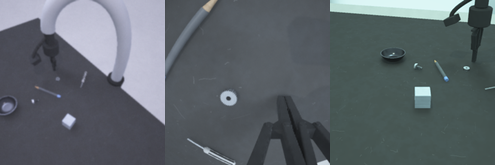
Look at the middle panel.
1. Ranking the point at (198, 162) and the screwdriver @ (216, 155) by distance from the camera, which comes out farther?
the point at (198, 162)
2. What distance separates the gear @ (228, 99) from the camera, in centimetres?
15.1 centimetres
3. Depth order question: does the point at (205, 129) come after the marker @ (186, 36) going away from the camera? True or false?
true
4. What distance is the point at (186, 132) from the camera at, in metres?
0.195 metres
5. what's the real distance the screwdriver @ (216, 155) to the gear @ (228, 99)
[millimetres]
127 millimetres
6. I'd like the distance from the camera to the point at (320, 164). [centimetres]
174.1 centimetres
